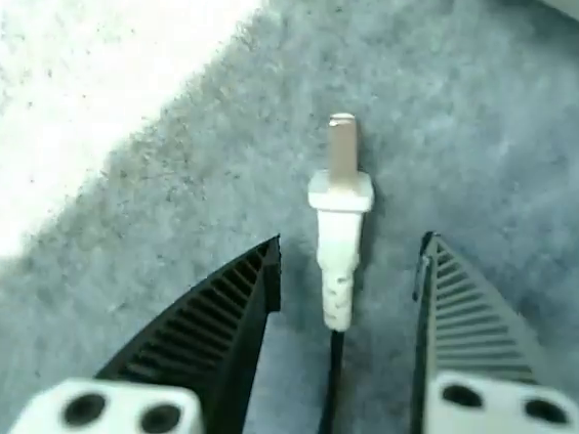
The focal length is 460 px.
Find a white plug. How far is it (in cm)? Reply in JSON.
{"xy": [340, 190], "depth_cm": 11.2}
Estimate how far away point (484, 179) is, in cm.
11.6
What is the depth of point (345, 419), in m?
0.137
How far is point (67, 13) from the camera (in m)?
0.121
